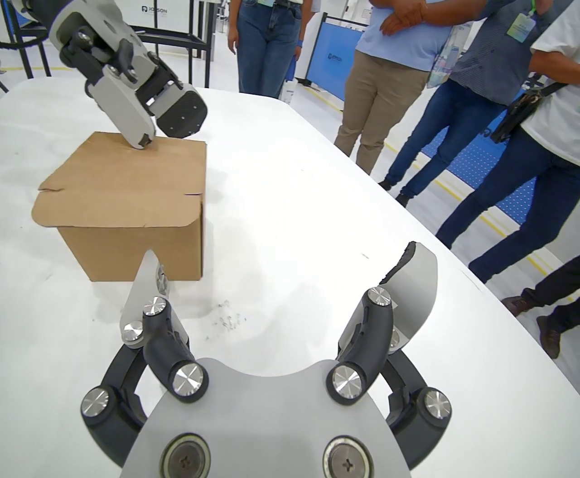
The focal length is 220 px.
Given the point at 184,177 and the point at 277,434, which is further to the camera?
the point at 184,177

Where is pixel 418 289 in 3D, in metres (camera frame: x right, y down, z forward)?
(0.049, 0.019, 0.073)

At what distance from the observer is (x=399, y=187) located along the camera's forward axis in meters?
1.777

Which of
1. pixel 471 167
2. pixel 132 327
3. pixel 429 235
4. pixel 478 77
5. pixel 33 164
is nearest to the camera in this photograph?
pixel 132 327

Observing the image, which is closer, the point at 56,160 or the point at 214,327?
the point at 214,327

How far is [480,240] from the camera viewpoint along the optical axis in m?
1.727

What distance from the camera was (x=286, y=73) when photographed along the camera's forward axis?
4.454 ft

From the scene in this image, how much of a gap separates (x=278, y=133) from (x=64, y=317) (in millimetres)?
416

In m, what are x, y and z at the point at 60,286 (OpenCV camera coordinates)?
(-0.156, 0.038, 0.152)

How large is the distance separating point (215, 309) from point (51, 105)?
0.438 m

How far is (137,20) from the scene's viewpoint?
261.0cm

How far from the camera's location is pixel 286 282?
19.7 cm

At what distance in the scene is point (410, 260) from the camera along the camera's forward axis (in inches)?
3.11

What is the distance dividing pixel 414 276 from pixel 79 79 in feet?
2.133

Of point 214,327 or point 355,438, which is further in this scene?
point 214,327

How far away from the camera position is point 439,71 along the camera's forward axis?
88.5 centimetres

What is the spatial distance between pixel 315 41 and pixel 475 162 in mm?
2911

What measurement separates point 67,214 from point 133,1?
161.55 inches

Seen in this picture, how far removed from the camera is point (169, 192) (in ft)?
0.439

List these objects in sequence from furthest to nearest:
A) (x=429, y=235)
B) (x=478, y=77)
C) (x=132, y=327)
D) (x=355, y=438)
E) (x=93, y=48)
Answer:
(x=478, y=77) → (x=429, y=235) → (x=93, y=48) → (x=132, y=327) → (x=355, y=438)

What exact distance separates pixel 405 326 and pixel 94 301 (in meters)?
0.190

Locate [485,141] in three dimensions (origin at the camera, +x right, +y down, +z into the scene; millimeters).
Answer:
(1885, -836, 1788)

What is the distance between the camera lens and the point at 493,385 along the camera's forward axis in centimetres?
17.0
